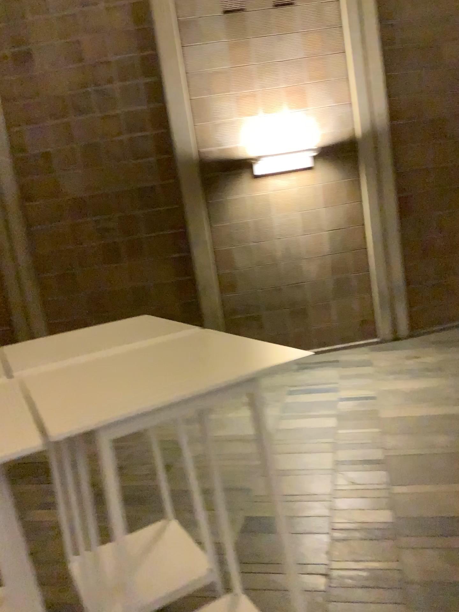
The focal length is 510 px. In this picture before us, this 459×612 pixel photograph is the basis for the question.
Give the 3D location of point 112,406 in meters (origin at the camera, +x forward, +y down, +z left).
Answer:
(1.04, 0.22, 0.24)

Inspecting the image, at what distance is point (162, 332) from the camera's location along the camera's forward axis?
1.66m

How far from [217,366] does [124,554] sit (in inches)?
47.0

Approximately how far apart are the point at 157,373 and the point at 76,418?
0.92 ft

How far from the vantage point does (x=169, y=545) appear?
1.97 metres

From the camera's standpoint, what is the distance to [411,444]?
3135 millimetres

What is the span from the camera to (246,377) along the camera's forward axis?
113 centimetres

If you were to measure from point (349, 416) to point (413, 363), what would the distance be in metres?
1.35

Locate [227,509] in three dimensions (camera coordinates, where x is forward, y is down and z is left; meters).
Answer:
(2.65, 1.10, 0.01)

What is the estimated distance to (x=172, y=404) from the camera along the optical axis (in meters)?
1.07

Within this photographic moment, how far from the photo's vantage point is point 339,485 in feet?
9.11

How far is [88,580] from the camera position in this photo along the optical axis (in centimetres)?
191

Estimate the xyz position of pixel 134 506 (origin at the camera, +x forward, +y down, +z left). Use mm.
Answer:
(2875, 1175, 535)

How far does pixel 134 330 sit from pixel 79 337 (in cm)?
19

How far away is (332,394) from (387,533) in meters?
1.89

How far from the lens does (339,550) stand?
2258 mm

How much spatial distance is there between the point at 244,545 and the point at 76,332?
131 centimetres

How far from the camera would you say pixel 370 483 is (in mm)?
2768
